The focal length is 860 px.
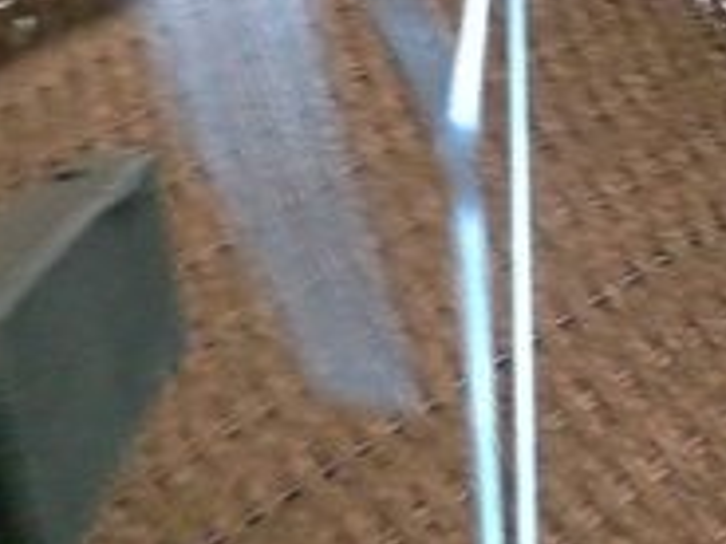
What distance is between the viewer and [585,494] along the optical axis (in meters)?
0.236

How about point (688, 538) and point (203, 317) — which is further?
point (203, 317)

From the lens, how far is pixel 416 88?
0.278m

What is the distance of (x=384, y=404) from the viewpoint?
24.8cm

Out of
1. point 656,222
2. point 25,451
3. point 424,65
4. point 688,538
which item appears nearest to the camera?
point 25,451

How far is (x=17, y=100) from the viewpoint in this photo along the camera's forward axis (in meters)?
0.288

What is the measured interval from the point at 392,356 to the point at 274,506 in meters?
0.054

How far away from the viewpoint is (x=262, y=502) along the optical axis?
242 millimetres

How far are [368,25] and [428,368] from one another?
11.7 cm

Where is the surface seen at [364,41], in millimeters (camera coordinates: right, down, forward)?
(1, -76, 284)

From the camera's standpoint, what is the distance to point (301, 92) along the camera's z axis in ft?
0.918

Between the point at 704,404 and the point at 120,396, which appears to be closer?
the point at 120,396

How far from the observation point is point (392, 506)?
0.239 m

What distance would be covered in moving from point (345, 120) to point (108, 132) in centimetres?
7.5

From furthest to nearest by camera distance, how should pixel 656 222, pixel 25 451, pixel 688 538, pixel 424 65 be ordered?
1. pixel 424 65
2. pixel 656 222
3. pixel 688 538
4. pixel 25 451

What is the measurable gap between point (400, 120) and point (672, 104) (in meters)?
0.089

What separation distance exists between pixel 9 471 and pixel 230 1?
0.243 metres

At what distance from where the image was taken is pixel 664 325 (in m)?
0.249

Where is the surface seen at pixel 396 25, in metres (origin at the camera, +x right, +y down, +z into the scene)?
(0.012, -0.082, 0.285)

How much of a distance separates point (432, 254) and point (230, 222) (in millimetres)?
63

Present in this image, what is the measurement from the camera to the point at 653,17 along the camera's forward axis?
28.1 centimetres

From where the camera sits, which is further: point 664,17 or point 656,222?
point 664,17

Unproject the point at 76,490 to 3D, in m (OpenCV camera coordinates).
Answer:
(-0.026, 0.020, 0.082)
